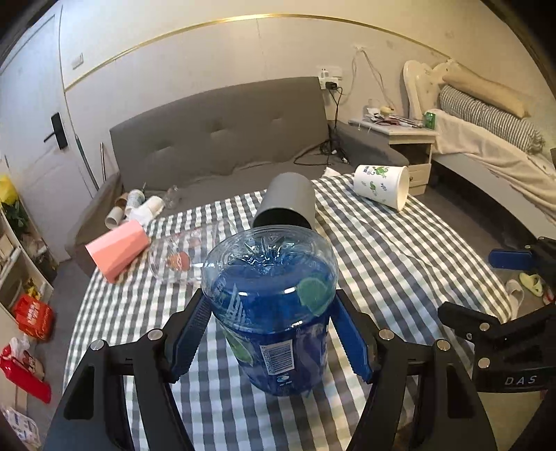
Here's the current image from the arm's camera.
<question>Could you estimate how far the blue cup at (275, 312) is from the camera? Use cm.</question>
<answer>8.5</answer>
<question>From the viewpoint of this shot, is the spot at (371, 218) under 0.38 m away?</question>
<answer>Yes</answer>
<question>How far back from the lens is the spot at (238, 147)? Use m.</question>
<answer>0.990</answer>
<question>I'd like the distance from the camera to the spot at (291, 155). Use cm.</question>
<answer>105.2</answer>
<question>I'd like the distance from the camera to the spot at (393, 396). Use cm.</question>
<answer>4.2</answer>
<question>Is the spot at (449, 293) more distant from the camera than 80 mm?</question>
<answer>Yes</answer>
